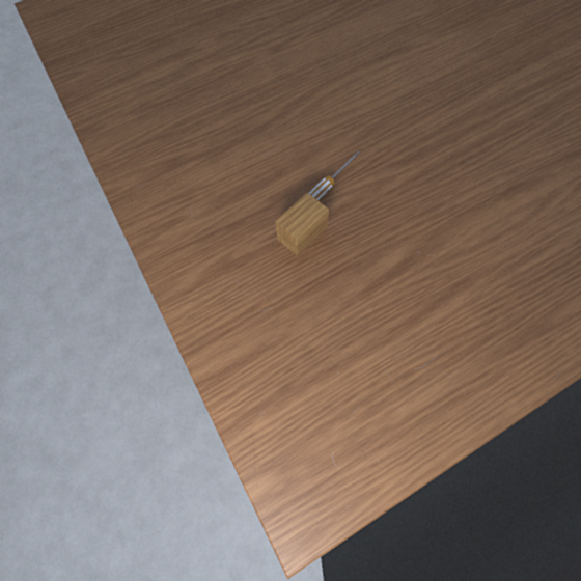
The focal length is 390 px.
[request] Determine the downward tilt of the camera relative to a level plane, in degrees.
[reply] around 67 deg
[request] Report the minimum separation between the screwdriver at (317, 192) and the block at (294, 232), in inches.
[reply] around 0.3 inches
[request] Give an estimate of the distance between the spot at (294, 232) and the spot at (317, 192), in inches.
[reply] around 3.8 inches
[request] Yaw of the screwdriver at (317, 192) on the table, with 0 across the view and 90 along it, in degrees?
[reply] around 49 deg
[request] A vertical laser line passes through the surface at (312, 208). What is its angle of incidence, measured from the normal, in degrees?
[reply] around 0 deg
